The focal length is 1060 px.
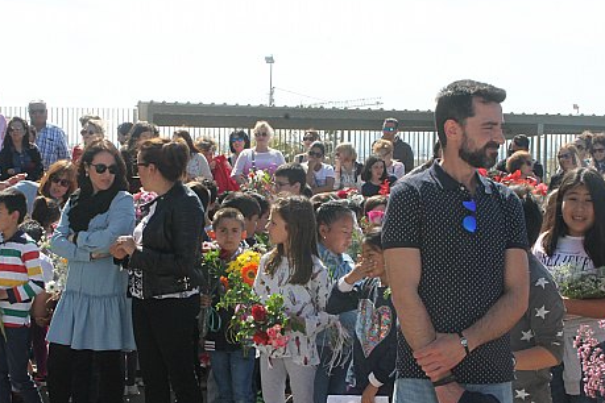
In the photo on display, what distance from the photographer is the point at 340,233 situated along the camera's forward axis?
6.73 meters

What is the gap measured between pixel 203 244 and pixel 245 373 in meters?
1.01

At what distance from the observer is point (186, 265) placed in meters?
6.43

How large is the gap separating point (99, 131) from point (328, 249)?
5127 mm

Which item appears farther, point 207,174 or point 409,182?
point 207,174

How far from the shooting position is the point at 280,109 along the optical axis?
31911 mm

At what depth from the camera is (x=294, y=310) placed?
248 inches

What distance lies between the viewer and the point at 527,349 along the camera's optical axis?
4896 mm

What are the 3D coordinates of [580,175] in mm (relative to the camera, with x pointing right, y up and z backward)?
(1460, 134, -5647)

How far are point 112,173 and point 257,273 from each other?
1.26 metres

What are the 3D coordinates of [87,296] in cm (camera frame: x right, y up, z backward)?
(-144, -64, -706)

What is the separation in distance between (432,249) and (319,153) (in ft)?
32.0

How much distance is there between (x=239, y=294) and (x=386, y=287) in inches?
45.7

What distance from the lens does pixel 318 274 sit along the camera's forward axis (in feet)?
20.9

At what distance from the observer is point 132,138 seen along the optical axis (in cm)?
1004

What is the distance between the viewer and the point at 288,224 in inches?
249

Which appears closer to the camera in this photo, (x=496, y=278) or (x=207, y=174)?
(x=496, y=278)

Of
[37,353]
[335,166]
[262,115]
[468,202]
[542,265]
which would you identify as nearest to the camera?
[468,202]

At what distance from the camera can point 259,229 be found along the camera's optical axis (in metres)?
8.44

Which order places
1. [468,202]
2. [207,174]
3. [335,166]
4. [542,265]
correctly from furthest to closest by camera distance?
1. [335,166]
2. [207,174]
3. [542,265]
4. [468,202]

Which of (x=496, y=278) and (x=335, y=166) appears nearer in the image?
(x=496, y=278)

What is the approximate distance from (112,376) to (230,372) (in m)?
0.80

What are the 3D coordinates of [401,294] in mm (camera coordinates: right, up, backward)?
(362, -341, -3898)
